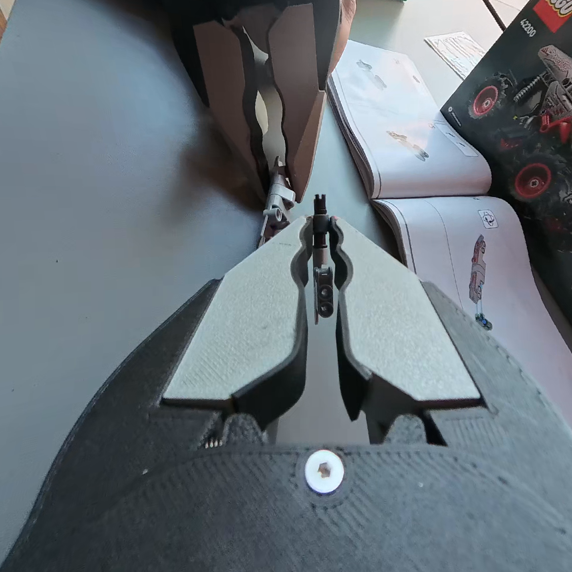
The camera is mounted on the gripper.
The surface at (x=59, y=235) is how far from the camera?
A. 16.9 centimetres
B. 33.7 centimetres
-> A
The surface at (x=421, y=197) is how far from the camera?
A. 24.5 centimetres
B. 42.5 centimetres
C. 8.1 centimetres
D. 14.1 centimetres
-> A
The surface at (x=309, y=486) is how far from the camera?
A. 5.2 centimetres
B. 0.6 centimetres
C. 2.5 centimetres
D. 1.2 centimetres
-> A
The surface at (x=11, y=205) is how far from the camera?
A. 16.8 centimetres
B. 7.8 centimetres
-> A
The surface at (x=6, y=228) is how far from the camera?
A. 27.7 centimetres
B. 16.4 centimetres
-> B
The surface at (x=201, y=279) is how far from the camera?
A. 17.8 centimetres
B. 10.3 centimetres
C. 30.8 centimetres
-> A
